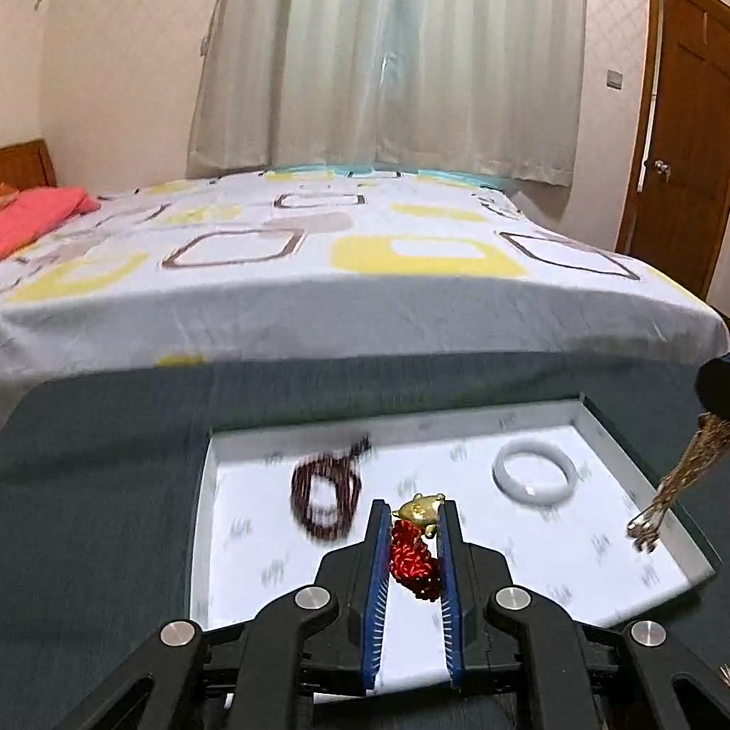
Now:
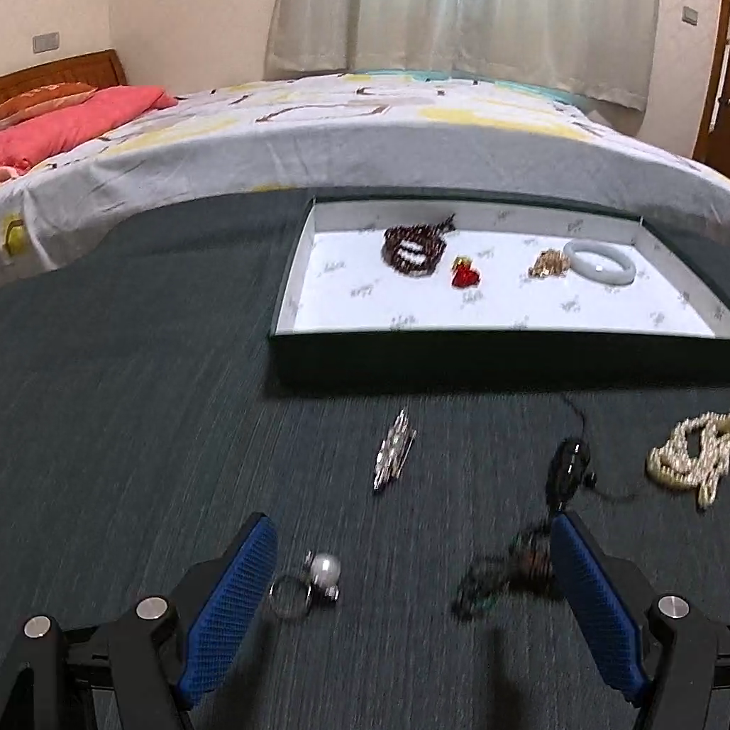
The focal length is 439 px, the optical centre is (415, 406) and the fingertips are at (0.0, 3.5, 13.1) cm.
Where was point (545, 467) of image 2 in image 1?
out of view
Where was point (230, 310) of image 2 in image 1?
[139, 593]
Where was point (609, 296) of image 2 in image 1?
[547, 528]
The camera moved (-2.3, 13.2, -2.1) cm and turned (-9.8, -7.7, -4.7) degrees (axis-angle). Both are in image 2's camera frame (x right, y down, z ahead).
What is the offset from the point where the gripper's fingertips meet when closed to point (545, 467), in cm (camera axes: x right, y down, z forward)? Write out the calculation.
In image 1: out of view, so can't triangulate
Depth by eye ≈ 19.7 cm
Right of the camera ≈ 6.1 cm
Down from the camera ≈ 2.8 cm
From the fingertips = (right, down, depth) − fingertips = (6.1, 2.8, 19.7) − (0.0, 3.5, 13.1) = (6.1, -0.7, 6.6) cm
Is that point where the fingertips would close? no
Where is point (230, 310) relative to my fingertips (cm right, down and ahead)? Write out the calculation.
In image 1: (139, 593)
Lens distortion: too large to triangulate
Depth by eye ≈ 27.7 cm
Right of the camera ≈ -12.7 cm
Down from the camera ≈ -6.6 cm
From the fingertips = (right, down, depth) − fingertips = (-12.7, -6.6, 27.7) − (0.0, 3.5, 13.1) = (-12.7, -10.1, 14.6) cm
Is that point where the fingertips would close? no
